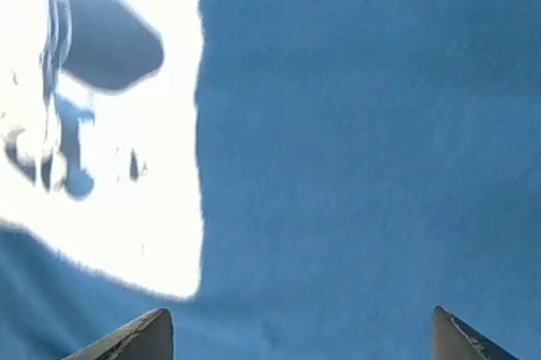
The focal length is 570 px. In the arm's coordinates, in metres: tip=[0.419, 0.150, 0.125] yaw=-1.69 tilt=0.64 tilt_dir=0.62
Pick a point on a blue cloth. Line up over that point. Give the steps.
Blue cloth: at (494, 118)
Where the gripper would land: (424, 203)
Offset right in the picture ≈ 0.025 m
Offset up in the picture ≈ 0.037 m
Picture right, in the arm's axes = (cos(yaw), sin(yaw)) = (cos(-1.69), sin(-1.69)) = (-0.119, -0.993)
Picture up, in the arm's axes = (-sin(yaw), cos(yaw)) = (0.993, -0.119)
Move = offset right × picture right + offset up × picture up = 0.025 × (-0.119, -0.993) + 0.037 × (0.993, -0.119) = (0.034, -0.029) m
New position = tip + move = (0.419, 0.150) + (0.034, -0.029) = (0.453, 0.121) m
Length of the move = √(0.034² + (-0.029)²) = 0.045 m
Already lined up (within 0.02 m)? 0.045 ≥ 0.02, so no
